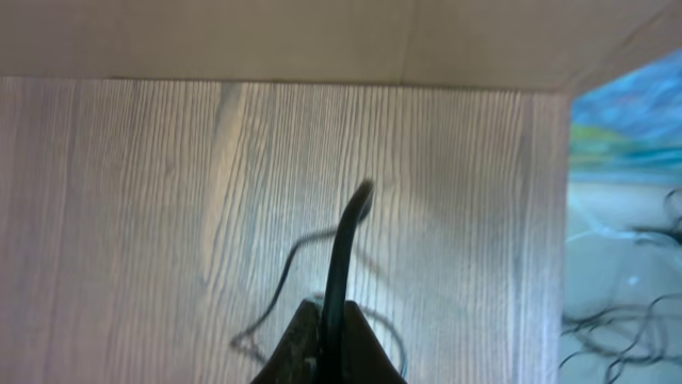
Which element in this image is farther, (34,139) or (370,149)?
(34,139)

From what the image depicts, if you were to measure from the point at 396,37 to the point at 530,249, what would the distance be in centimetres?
27.7

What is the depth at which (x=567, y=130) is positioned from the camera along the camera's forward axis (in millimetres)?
395

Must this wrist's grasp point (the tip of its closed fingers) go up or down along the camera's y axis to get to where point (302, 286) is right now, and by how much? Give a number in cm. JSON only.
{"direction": "down", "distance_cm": 8.2}

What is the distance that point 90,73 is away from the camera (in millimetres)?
446

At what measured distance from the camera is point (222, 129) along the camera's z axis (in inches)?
17.47

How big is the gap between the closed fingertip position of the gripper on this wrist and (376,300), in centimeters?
33.1

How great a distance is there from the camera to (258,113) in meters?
0.439

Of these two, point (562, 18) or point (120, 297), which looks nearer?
point (562, 18)

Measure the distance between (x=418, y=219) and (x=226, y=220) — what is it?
23.7cm

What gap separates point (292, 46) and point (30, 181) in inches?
16.74

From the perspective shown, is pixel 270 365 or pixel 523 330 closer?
pixel 270 365

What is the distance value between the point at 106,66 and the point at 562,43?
0.487 meters

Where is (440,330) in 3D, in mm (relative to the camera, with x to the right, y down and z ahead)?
(119, 162, 398)

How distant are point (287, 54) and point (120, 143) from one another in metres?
0.273

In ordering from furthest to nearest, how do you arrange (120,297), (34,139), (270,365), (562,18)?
(34,139) → (120,297) → (562,18) → (270,365)

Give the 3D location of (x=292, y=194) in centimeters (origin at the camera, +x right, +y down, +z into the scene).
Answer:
(-5.6, 0.5, 42.8)

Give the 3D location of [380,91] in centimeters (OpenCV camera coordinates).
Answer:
(5.3, -12.1, 42.3)

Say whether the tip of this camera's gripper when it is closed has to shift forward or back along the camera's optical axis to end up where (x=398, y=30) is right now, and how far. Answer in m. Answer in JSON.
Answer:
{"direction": "forward", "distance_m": 0.191}

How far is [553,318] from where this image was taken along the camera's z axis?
0.385 meters

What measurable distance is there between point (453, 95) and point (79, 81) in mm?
500

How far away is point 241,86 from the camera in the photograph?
44.4cm

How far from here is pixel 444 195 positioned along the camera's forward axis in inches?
16.01

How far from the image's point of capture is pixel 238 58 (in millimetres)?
363

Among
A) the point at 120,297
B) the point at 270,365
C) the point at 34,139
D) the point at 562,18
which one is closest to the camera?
the point at 270,365

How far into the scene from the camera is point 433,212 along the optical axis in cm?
40.7

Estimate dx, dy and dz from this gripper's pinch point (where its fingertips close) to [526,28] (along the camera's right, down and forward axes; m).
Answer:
(0.145, -0.159, 0.167)
